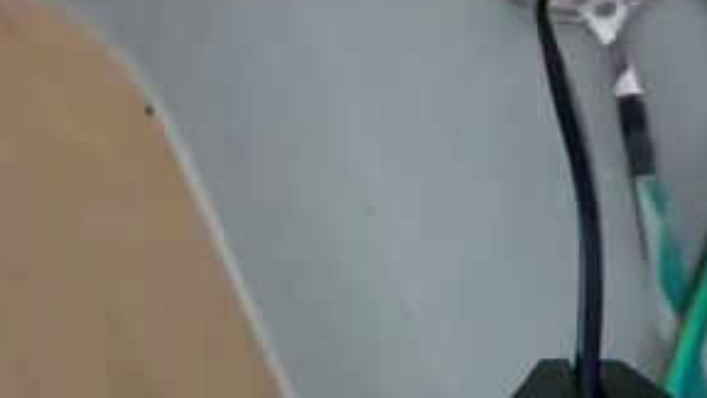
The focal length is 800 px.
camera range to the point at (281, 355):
0.18 m.
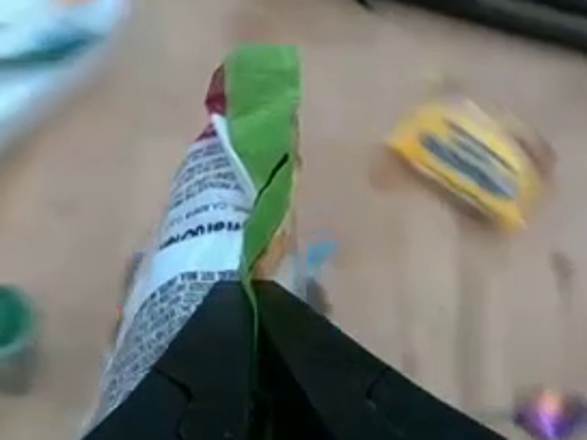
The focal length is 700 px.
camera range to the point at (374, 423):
0.07 m.
